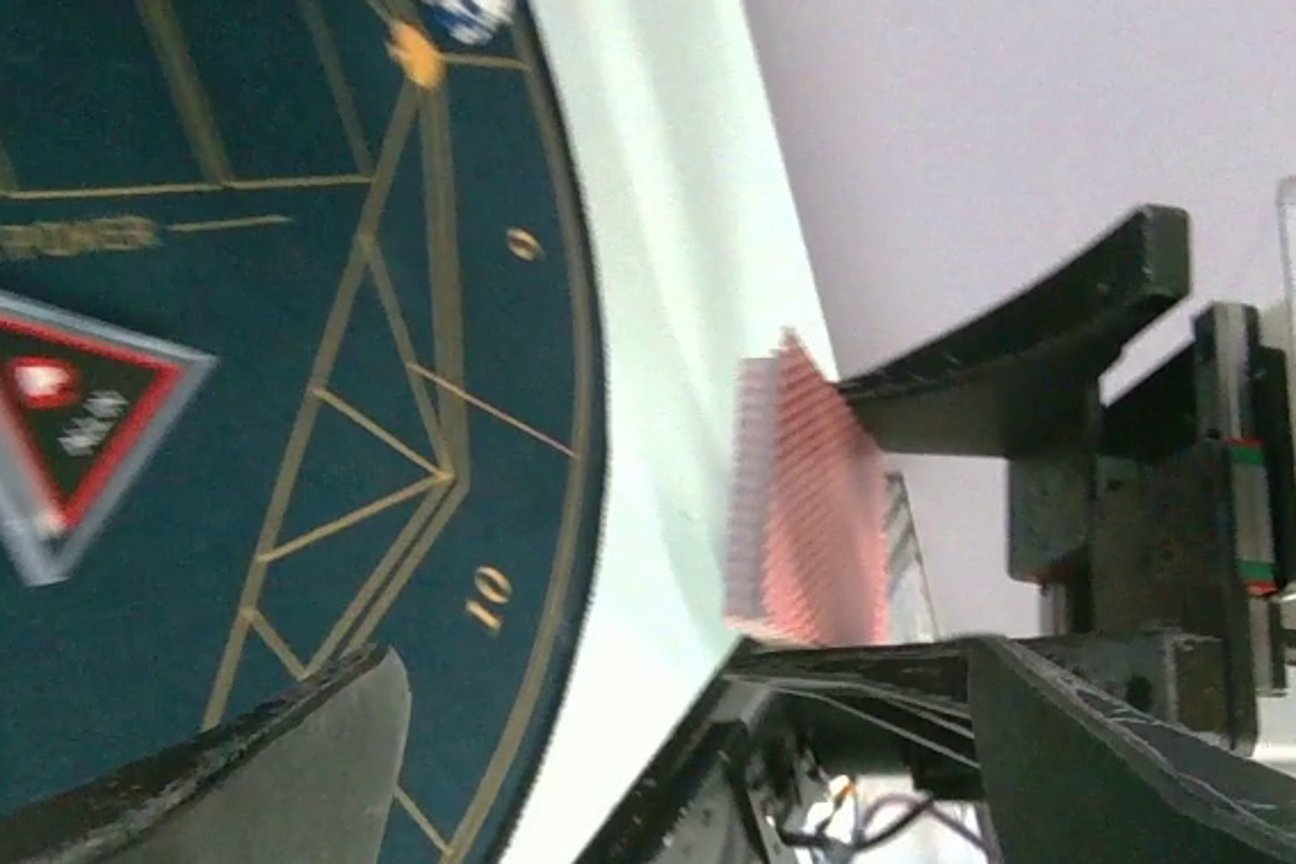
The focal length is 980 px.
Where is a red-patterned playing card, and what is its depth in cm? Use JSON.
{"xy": [811, 493], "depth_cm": 23.1}
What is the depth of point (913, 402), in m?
0.250
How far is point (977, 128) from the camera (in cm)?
70.4
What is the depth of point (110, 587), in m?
0.236
